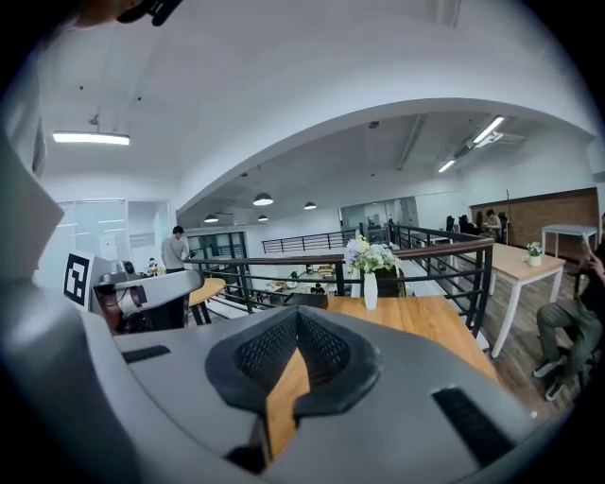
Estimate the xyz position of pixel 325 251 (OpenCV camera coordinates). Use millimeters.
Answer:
(1265, 713, 7042)

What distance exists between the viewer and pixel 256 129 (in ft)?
4.493

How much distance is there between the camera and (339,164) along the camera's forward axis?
4808 millimetres

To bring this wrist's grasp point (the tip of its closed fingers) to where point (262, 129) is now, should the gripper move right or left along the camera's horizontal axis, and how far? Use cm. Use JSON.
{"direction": "left", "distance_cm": 41.4}

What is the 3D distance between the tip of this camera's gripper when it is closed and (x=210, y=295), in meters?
1.529

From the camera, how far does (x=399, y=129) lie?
8.797 ft

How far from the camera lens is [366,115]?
0.928 metres

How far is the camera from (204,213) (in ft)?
17.857

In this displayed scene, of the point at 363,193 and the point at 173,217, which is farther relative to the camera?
the point at 363,193

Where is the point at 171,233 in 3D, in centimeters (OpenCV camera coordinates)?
(-283.1, -10.3, 250.6)

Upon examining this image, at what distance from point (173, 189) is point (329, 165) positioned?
482.7 centimetres

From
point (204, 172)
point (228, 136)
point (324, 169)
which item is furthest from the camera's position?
point (324, 169)

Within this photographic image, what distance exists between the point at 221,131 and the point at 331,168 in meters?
4.241

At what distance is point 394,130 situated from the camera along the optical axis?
2789 mm

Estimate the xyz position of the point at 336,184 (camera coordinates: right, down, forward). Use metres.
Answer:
(1.623, -2.411, 6.165)

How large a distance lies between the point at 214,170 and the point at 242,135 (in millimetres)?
691

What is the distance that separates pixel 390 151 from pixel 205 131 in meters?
5.144

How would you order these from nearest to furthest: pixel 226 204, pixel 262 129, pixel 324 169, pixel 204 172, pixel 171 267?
pixel 262 129 → pixel 204 172 → pixel 171 267 → pixel 324 169 → pixel 226 204

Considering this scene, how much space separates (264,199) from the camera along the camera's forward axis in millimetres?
3496

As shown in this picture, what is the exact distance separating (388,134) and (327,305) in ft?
14.587

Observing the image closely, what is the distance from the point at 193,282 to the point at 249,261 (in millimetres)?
1642

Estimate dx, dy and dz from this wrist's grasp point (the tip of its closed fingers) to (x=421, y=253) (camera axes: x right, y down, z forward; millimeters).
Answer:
(878, 63, 739)

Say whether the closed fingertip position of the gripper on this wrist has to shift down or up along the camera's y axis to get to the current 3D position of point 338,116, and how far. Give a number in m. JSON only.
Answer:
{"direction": "up", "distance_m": 1.066}

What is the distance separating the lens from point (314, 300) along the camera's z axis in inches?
31.89

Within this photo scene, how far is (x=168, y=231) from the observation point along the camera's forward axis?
2471 mm

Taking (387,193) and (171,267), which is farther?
(387,193)

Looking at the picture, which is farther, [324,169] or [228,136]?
[324,169]
